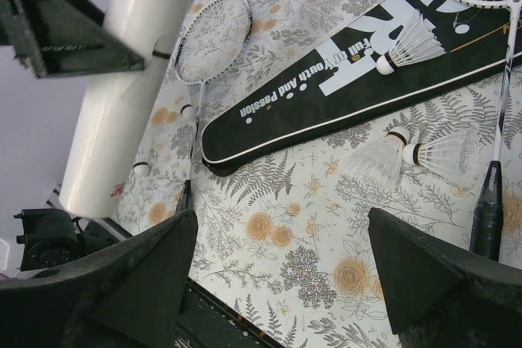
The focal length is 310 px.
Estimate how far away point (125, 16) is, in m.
0.281
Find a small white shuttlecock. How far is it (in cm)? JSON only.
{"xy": [375, 163], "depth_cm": 39.9}
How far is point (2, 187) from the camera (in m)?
0.658
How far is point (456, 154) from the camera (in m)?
0.323
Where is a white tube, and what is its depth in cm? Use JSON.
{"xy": [141, 21], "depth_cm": 28.4}
